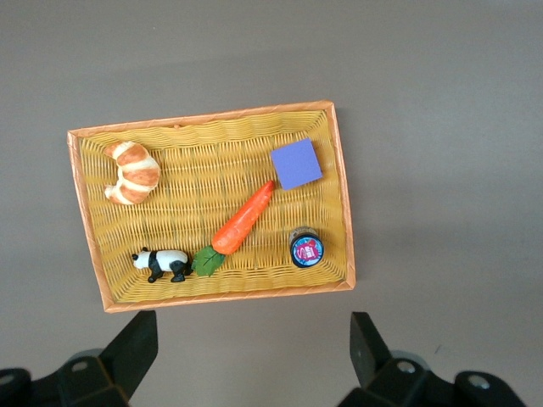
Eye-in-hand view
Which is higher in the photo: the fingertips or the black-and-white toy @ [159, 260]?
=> In the photo, the black-and-white toy @ [159, 260] appears higher than the fingertips.
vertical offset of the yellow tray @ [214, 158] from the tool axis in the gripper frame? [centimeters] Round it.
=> Go 11 cm up.
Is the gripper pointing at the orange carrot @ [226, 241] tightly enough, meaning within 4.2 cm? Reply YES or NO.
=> NO
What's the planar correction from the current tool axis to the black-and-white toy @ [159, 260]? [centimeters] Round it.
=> You'd move 18 cm left and 6 cm down.
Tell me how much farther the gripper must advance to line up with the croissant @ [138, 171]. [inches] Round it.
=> About 13 in along the axis.
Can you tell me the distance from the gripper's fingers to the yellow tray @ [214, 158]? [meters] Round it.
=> approx 0.41 m
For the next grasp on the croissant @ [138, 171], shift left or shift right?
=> For the croissant @ [138, 171], it's left.
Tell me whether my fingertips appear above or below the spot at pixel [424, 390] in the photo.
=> In the photo, the fingertips are above the spot at pixel [424, 390].
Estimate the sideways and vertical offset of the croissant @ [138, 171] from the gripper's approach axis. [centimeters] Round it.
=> Move 19 cm left and 9 cm up.
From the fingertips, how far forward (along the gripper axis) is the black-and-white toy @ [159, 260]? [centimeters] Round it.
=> 36 cm from the fingertips.
